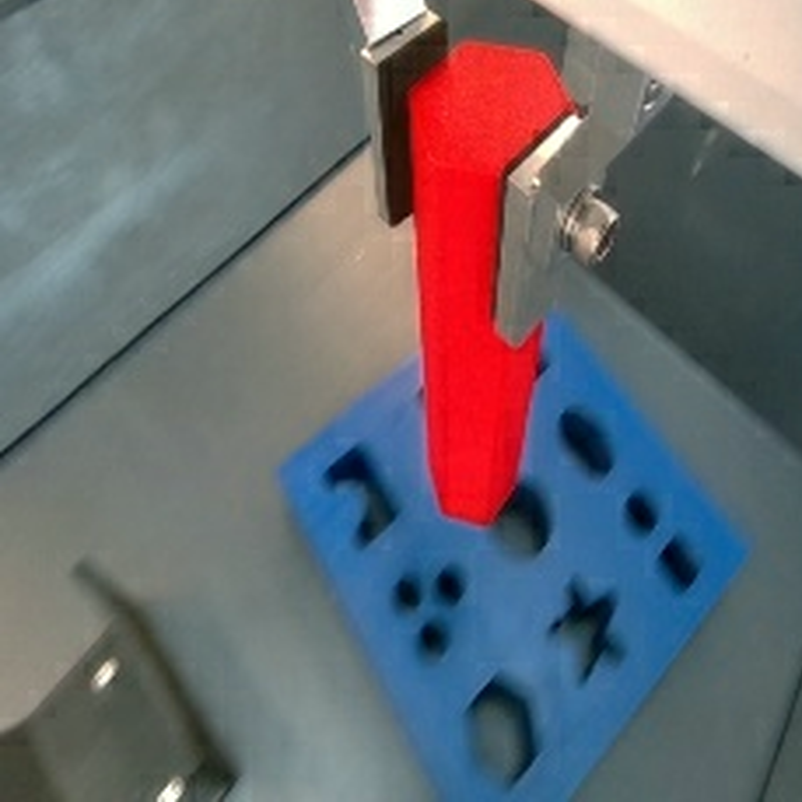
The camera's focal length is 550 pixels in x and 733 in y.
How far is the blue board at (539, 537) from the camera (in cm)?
34.2
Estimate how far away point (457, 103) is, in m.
0.127
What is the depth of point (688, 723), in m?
0.361
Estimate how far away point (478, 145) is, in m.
0.120
